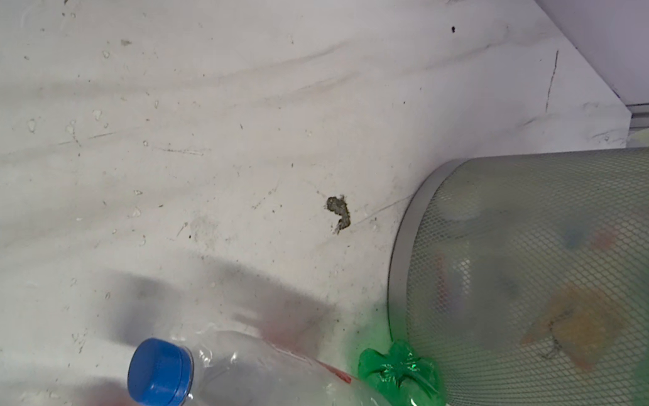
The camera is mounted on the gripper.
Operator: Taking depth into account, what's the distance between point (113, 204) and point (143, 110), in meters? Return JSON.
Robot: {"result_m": 0.051}
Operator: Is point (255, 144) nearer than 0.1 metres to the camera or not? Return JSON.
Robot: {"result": false}
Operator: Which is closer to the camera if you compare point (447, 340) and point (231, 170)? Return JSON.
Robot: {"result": "point (231, 170)"}
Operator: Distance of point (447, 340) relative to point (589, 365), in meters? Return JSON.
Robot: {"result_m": 0.084}
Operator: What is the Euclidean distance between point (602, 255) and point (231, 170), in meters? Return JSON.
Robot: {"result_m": 0.237}
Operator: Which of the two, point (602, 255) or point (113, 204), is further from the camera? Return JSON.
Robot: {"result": "point (602, 255)"}
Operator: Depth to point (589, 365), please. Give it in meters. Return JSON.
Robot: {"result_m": 0.309}
